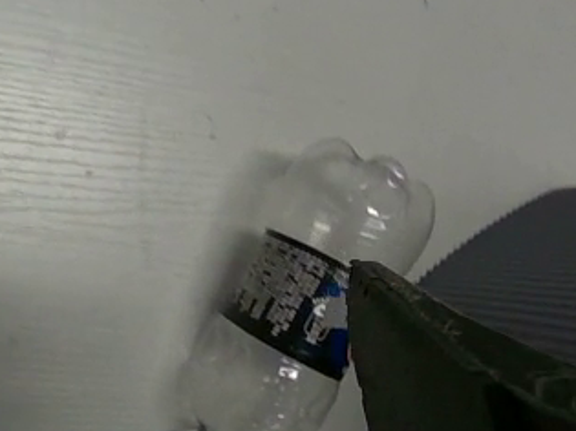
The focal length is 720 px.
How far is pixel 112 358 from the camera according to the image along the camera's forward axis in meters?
0.289

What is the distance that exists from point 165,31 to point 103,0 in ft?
0.097

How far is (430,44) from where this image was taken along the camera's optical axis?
37.7 cm

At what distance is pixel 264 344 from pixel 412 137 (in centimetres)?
14.9

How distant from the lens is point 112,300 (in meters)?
0.289

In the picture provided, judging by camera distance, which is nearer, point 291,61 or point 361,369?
point 361,369

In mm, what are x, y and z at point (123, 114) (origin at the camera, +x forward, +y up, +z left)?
(290, 42, 68)

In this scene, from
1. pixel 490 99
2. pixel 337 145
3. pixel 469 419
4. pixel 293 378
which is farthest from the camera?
pixel 490 99

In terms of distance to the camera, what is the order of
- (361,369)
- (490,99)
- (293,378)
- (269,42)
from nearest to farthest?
(361,369), (293,378), (269,42), (490,99)

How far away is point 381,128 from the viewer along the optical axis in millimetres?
361

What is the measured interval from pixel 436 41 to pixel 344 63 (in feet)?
0.194

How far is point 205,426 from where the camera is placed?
290mm

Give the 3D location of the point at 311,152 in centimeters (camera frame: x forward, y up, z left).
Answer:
(29.8, 2.6, -0.9)

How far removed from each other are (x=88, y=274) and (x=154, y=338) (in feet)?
0.132

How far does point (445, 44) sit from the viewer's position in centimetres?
38.2

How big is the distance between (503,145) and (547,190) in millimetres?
41

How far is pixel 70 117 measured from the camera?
277 millimetres

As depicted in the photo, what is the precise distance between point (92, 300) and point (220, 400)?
0.065 m

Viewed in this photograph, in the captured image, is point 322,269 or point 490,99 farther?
point 490,99

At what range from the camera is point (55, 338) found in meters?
0.276

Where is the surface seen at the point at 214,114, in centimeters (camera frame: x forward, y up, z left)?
(31.2, 4.4, 3.2)

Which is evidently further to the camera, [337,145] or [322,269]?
[337,145]

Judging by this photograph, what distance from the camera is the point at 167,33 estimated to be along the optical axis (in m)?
0.299
